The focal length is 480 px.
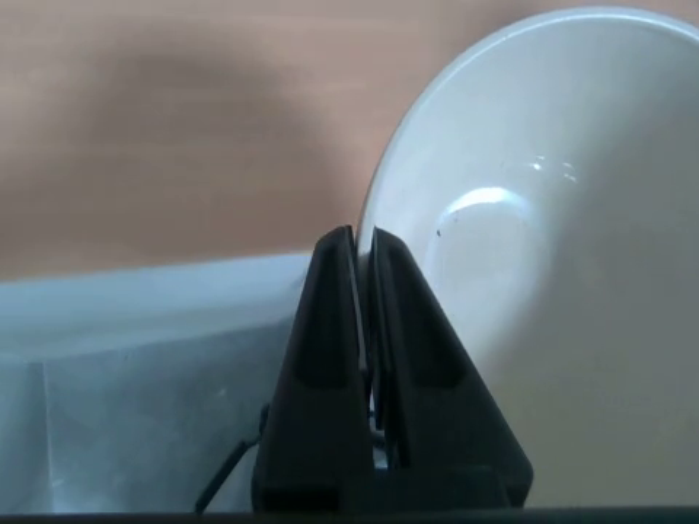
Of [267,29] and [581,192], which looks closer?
[581,192]

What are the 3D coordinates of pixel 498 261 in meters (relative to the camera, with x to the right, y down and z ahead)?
(0.058, 0.000, 0.188)

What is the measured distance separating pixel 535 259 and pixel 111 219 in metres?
0.21

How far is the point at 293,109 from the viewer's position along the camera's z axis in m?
0.29

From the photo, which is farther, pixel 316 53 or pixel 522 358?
pixel 316 53

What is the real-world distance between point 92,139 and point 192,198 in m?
0.06

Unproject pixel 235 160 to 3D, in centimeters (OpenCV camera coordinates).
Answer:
(-6.6, -5.9, 27.3)

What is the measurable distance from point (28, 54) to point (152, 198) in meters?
0.10

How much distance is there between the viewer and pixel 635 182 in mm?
177

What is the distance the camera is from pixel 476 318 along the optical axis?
7.33 inches

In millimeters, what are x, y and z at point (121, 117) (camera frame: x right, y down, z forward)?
(-125, -80, 255)

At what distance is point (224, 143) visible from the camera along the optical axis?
27.3 centimetres

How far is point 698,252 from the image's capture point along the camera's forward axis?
0.17 meters

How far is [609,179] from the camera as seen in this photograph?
0.18 metres

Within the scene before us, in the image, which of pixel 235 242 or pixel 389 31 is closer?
pixel 235 242

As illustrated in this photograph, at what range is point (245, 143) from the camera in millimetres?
277

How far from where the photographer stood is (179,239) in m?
0.25

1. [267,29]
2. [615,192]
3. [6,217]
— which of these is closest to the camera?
[615,192]

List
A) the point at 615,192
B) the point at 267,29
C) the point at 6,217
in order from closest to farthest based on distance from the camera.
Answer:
the point at 615,192, the point at 6,217, the point at 267,29

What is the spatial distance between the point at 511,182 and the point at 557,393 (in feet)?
0.27

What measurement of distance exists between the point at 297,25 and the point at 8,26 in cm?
16.2

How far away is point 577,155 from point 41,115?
25.5 centimetres

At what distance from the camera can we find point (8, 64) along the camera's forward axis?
0.24 meters
